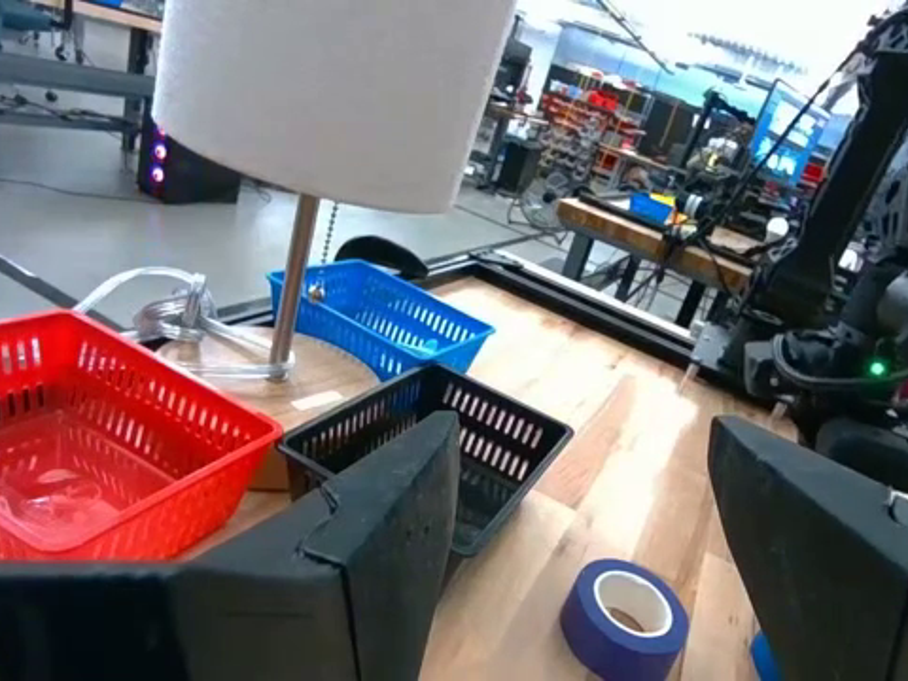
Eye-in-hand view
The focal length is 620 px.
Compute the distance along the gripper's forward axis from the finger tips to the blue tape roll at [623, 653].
It's 132 mm.

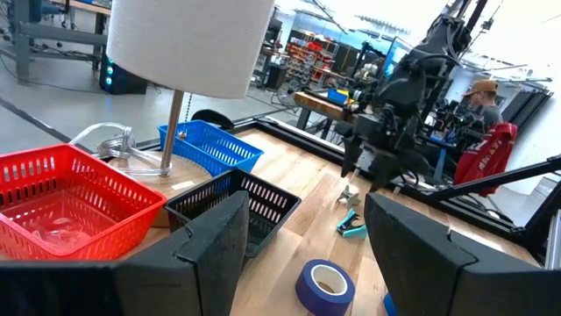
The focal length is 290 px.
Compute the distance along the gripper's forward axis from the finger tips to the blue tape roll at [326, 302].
It's 132 mm.

